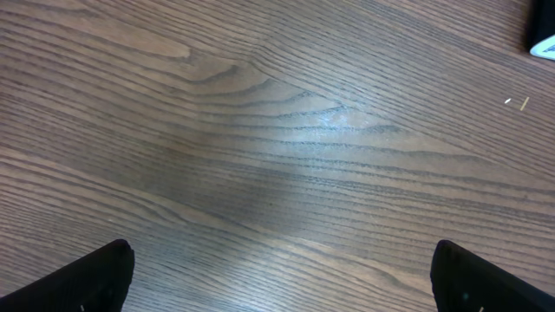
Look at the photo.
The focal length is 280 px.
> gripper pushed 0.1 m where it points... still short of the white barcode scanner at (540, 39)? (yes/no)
yes
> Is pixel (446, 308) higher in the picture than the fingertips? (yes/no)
no
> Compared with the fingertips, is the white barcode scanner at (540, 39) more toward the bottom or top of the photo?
top
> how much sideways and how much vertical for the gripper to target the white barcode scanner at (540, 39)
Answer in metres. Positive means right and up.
[+0.217, +0.058]
